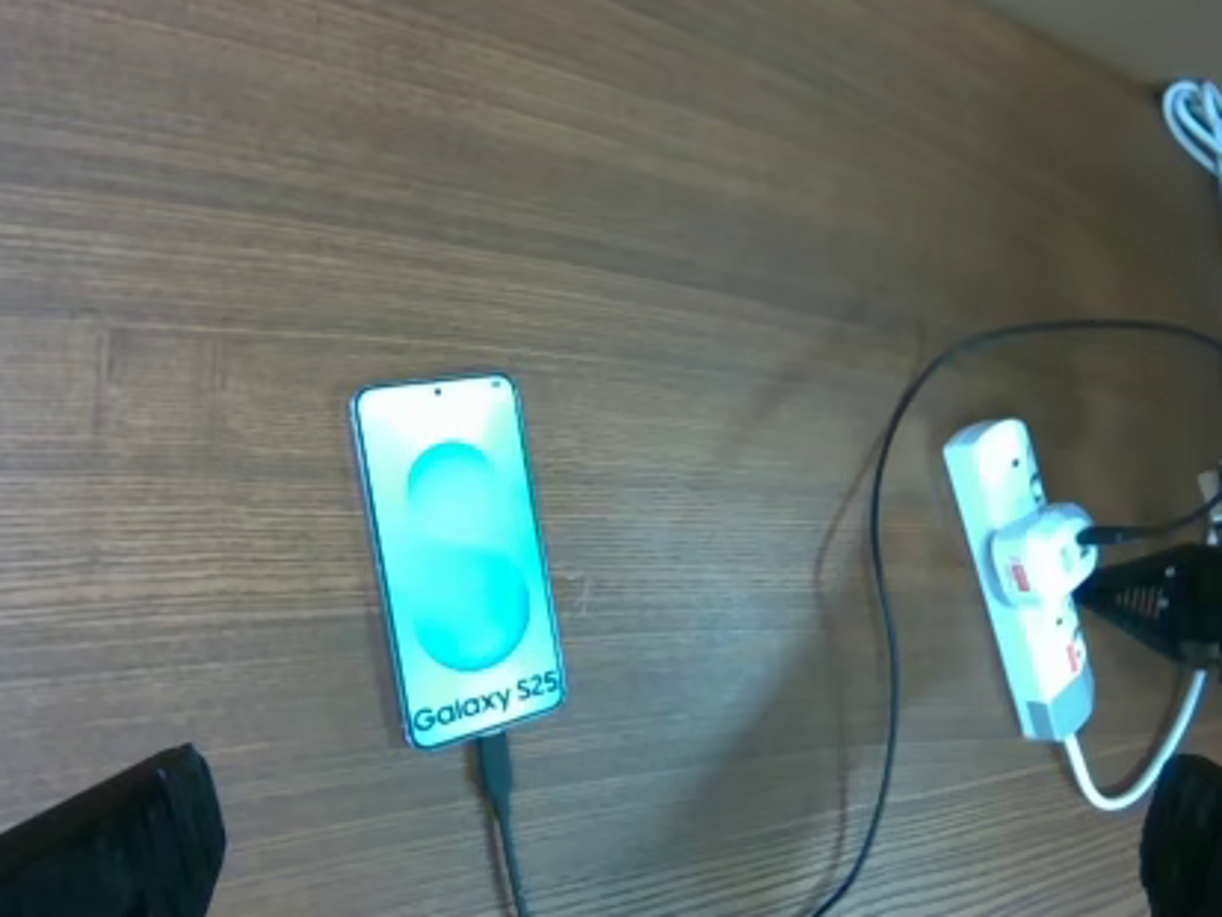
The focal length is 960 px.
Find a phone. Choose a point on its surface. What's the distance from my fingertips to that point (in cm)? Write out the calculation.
Where the fingertips would meet: at (688, 803), depth: about 9.5 cm
Phone: at (448, 489), depth: about 38.5 cm
Ahead = object depth - fingertip depth = 38.5 - 9.5 = 29.0 cm
Right of the fingertips: about -9.9 cm
Down from the fingertips: about -2.3 cm
Straight-line distance = sqrt(ahead^2 + right^2 + down^2) = sqrt(29.0^2 + (-9.9)^2 + (-2.3)^2) = 30.7 cm
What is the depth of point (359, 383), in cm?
37.4
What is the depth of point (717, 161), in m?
0.487
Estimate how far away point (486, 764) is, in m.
0.391
